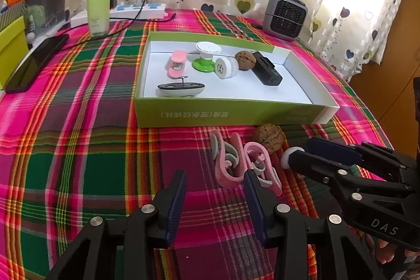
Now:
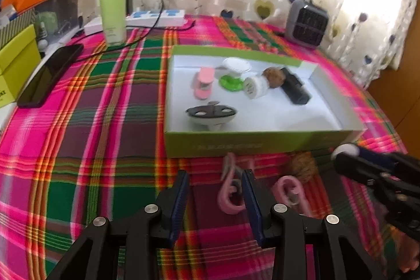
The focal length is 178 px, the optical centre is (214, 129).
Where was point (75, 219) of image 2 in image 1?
[50, 186]
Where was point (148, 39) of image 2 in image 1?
[129, 29]
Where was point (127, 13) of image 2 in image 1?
[111, 6]
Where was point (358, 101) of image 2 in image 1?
[335, 87]
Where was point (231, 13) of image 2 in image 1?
[211, 7]
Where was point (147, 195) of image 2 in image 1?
[117, 160]
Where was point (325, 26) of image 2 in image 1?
[304, 19]
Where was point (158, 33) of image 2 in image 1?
[139, 24]
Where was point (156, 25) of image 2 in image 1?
[138, 17]
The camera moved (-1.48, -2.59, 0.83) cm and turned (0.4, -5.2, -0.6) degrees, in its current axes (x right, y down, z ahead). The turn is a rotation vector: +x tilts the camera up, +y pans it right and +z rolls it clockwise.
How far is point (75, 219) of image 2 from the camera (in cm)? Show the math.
Same point in image 1: (50, 186)
Lens distortion: too large to triangulate
Depth by eye ≈ 9.6 cm
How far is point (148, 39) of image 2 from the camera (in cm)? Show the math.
Same point in image 1: (129, 29)
Lens distortion: too large to triangulate
Depth by eye ≈ 29.3 cm
